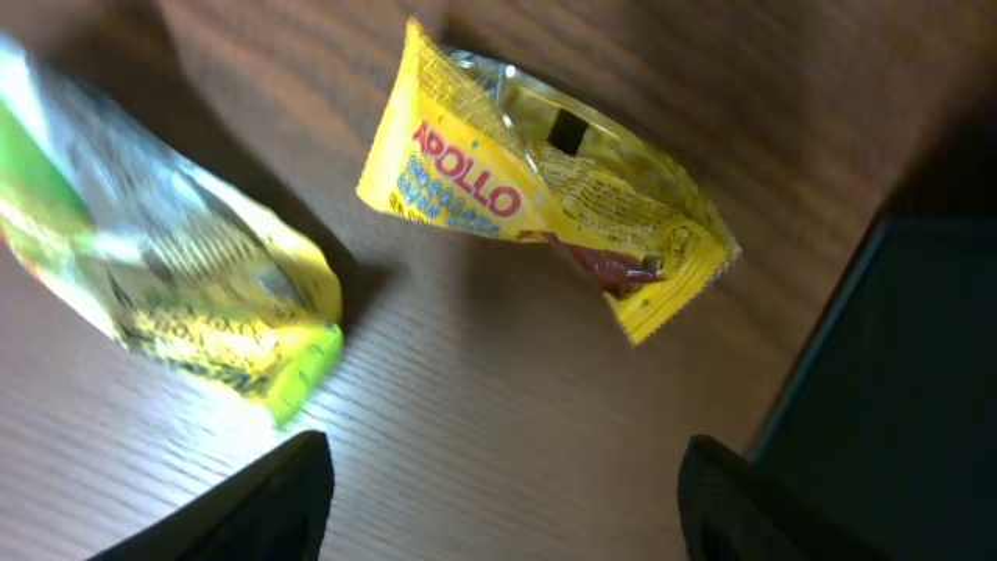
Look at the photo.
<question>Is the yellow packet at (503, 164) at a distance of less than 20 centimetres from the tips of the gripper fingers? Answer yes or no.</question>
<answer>yes</answer>
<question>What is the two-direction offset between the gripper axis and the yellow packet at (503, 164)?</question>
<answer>0.1 centimetres to the right and 4.3 centimetres up</answer>
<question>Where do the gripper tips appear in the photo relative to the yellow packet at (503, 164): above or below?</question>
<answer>below</answer>
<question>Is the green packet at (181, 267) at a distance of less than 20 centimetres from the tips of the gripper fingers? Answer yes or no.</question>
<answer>yes</answer>
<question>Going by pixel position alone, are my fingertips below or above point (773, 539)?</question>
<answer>above</answer>
